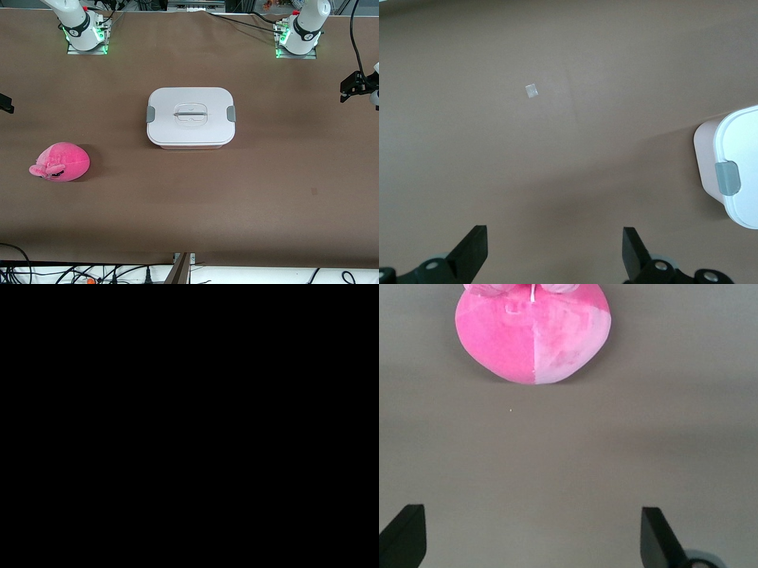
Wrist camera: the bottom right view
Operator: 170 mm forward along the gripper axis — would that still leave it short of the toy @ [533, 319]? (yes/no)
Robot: Yes.
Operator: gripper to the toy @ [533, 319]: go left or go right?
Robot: Left.
